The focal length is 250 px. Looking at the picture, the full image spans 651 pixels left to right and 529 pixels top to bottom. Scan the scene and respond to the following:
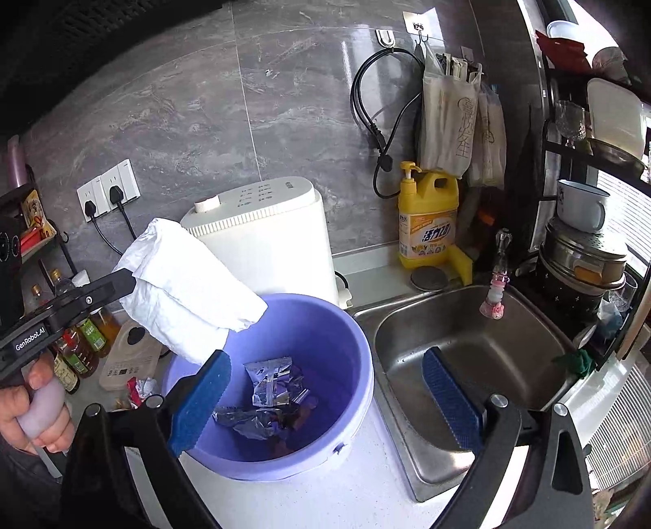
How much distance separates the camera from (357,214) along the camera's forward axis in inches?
20.96

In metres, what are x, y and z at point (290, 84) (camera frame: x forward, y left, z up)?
(0.360, 0.064, 0.363)

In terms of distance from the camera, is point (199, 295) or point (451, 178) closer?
point (199, 295)

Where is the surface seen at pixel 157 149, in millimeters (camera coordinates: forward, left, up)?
(359, 328, 255)

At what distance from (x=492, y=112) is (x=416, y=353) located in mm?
582

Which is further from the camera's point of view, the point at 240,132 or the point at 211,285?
the point at 240,132

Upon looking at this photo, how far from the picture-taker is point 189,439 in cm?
6.6

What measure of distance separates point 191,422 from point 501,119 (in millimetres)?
666

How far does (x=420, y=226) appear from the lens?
0.487 m

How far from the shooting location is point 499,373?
0.440 meters

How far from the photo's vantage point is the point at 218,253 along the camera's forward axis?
0.263 meters

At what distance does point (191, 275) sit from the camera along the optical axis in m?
0.147

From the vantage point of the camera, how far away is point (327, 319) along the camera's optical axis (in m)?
0.254

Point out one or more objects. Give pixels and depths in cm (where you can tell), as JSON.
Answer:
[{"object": "tissue", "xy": [183, 293], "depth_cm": 14.5}, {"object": "white appliance", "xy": [265, 236], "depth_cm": 26.7}, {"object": "dish rack", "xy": [600, 162]}, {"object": "yellow detergent bottle", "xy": [427, 220], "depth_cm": 48.1}, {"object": "steel sink", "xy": [480, 350], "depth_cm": 50.5}]

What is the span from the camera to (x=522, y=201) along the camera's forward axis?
1.384ft

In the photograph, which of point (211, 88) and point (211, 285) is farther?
point (211, 88)

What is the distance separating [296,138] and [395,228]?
304 millimetres

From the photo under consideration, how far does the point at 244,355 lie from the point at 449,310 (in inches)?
17.14
